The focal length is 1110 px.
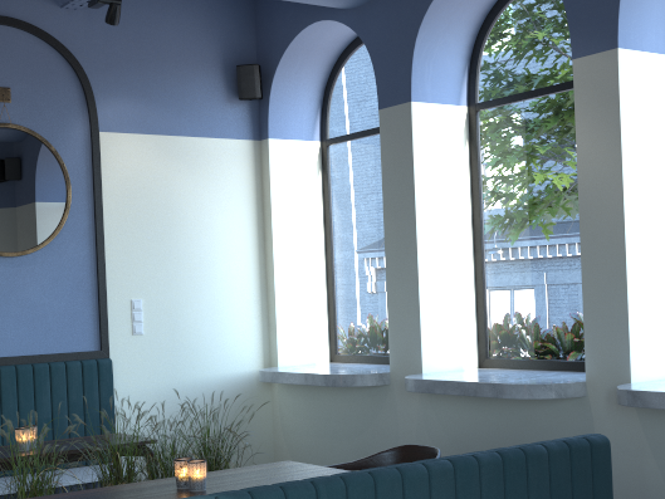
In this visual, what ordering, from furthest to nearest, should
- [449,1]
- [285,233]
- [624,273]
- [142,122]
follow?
[285,233], [142,122], [449,1], [624,273]

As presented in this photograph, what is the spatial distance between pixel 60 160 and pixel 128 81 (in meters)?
0.78

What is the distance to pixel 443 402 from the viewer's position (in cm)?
672

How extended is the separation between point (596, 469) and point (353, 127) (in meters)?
4.62

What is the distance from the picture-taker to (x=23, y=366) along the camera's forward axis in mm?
7062

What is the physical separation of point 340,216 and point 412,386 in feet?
7.18

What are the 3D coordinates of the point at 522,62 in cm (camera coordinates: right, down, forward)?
(115, -114, 687)

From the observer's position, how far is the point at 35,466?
5.06 m

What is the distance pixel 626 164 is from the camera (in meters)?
5.66

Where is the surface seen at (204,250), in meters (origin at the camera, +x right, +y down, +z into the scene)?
(-0.92, 0.01, 7.98)

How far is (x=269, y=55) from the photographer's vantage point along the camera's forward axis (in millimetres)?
8203

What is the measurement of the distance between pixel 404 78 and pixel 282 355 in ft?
7.68

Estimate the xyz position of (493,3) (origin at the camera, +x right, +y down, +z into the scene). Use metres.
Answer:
(1.00, -1.52, 7.01)

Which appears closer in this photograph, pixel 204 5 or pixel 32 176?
pixel 32 176

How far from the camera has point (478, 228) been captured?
23.5ft

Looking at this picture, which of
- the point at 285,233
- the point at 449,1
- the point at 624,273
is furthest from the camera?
the point at 285,233

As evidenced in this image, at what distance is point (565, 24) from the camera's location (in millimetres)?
6592

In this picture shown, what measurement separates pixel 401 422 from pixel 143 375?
1.85 metres

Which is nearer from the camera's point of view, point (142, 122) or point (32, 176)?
point (32, 176)

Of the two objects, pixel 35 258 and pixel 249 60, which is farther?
pixel 249 60

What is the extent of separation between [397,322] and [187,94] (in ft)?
7.60

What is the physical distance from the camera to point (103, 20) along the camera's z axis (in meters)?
7.63

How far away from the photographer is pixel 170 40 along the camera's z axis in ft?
26.0
